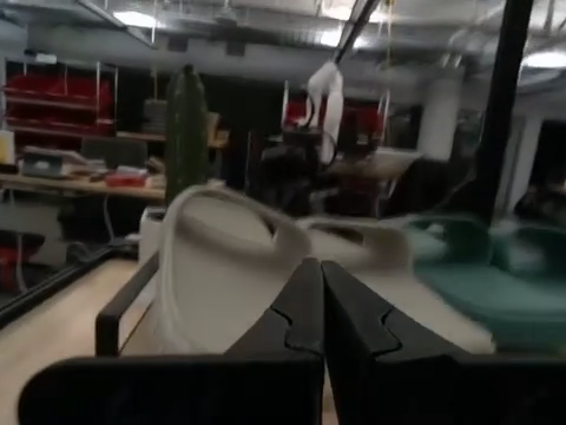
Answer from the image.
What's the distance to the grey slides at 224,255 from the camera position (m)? Roughly 0.29 meters from the viewpoint.
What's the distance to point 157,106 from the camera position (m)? Roughly 4.98 meters from the viewpoint.
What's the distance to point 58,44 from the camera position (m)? Roughly 4.83 meters from the viewpoint.
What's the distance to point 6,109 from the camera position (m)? Roughly 4.84 meters from the viewpoint.
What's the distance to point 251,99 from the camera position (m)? Roughly 4.89 meters from the viewpoint.
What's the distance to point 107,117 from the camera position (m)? Roughly 4.93 meters from the viewpoint.
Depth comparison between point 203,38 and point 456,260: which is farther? Point 203,38 lies farther out.
